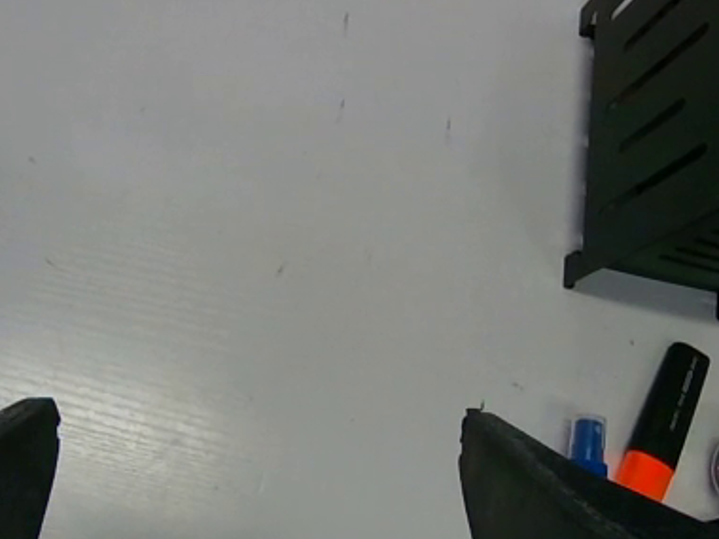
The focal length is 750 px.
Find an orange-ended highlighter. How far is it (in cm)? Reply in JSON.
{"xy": [651, 456], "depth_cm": 39.3}
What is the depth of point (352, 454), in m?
0.379
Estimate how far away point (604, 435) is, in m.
0.389
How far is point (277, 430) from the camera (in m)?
0.375
